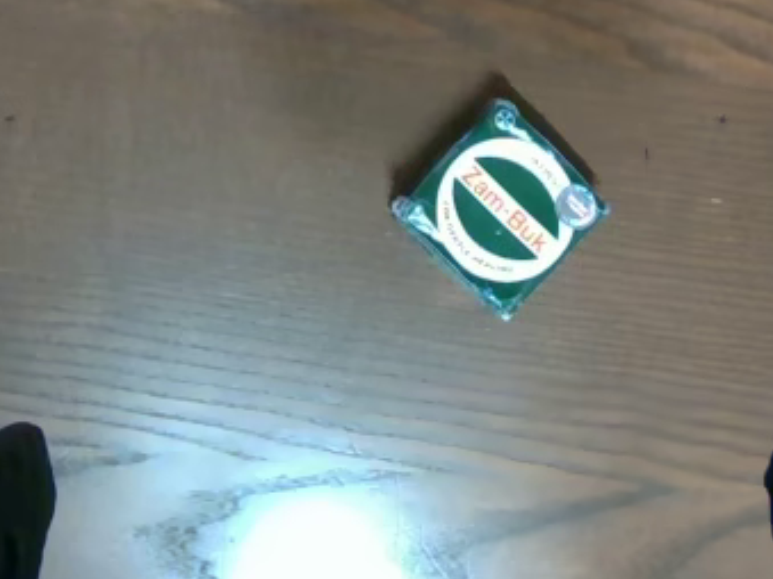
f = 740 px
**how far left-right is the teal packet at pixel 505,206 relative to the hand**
1.5 in to the right.

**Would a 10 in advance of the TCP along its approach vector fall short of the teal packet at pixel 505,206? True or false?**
False.

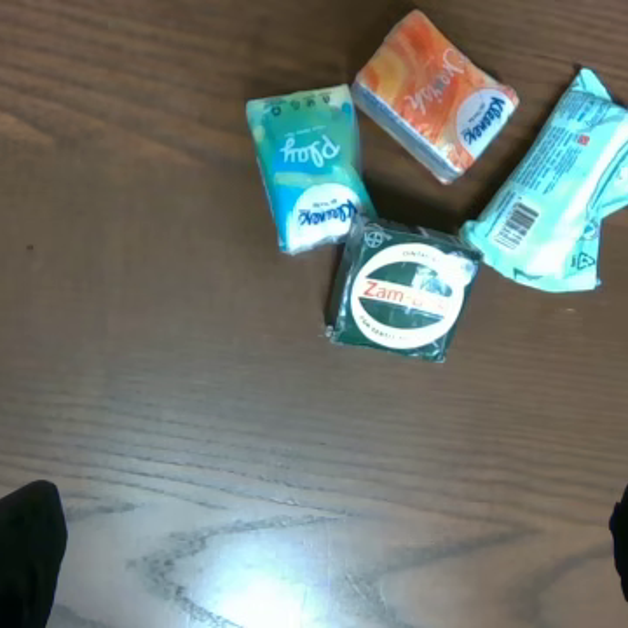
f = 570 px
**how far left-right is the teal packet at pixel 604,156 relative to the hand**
5.4 in to the right.

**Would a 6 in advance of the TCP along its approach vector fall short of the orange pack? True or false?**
True.

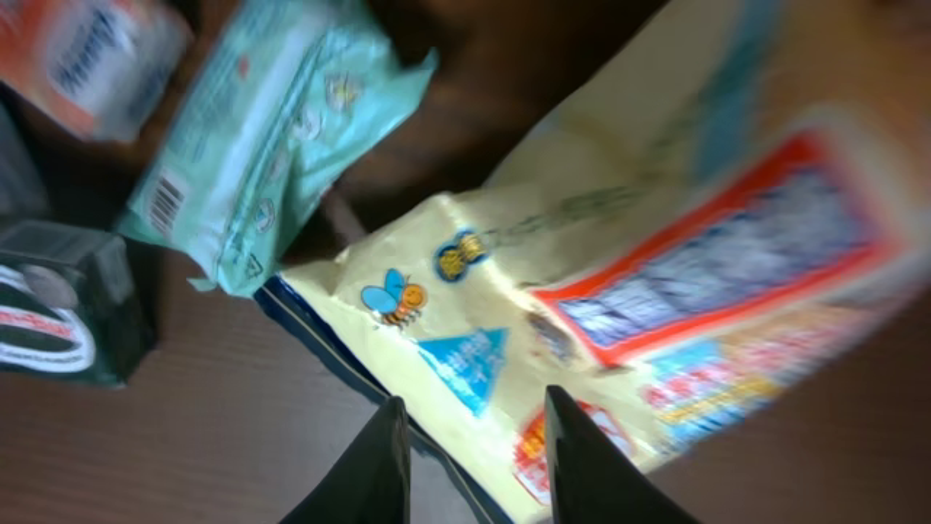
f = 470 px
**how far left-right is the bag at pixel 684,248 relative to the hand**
2.3 in to the right.

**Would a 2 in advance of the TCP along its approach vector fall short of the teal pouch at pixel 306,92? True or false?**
True.

